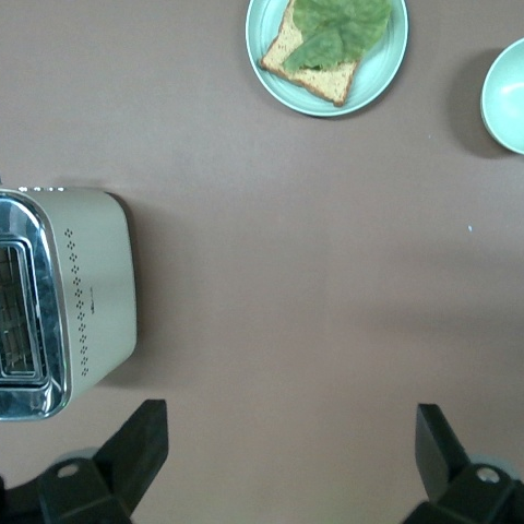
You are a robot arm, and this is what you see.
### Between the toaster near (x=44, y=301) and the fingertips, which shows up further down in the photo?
The fingertips

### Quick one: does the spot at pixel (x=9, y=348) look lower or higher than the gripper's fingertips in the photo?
Higher

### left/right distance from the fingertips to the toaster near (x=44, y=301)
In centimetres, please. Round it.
27 cm to the left

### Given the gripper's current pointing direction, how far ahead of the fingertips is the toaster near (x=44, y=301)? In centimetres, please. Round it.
Around 27 cm

